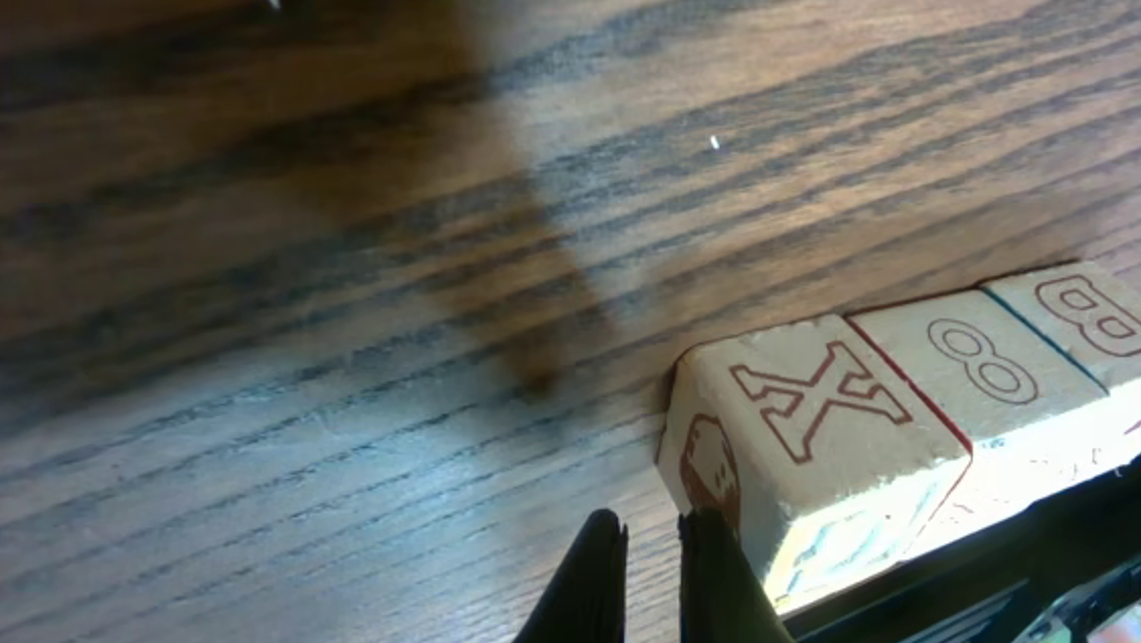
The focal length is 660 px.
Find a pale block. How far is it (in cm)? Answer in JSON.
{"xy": [846, 469], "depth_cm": 8.4}
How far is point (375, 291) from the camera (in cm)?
6.9
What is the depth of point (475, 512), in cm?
10.2
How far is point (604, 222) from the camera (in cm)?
7.6
